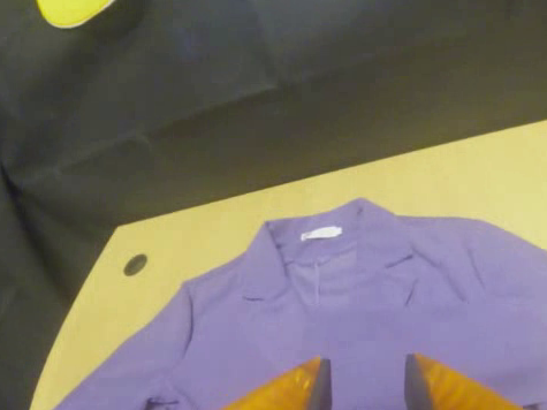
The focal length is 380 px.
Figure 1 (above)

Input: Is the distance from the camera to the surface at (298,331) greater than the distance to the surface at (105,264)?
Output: No.
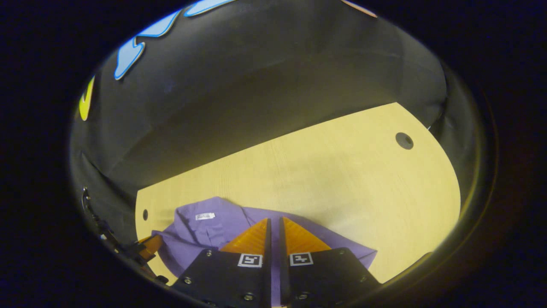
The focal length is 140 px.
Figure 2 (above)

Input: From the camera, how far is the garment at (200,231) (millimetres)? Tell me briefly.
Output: 229 millimetres from the camera.
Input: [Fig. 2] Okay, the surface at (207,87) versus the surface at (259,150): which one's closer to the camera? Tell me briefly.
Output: Looks like the surface at (207,87).
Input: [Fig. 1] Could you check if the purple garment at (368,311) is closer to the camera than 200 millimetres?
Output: No.
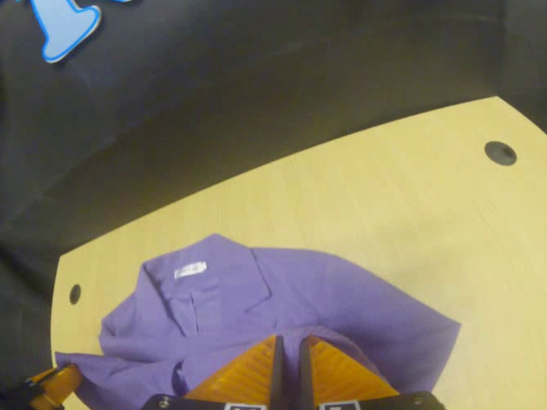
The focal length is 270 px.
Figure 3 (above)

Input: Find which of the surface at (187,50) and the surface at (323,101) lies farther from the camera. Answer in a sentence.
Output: The surface at (323,101) is the farther one.
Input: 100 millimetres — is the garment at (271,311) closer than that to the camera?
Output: No.
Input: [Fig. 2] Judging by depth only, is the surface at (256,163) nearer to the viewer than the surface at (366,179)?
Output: No.
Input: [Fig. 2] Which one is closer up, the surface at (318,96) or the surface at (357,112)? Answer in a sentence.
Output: The surface at (318,96) is closer.
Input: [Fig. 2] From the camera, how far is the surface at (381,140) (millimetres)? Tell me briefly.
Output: Maybe 251 millimetres.
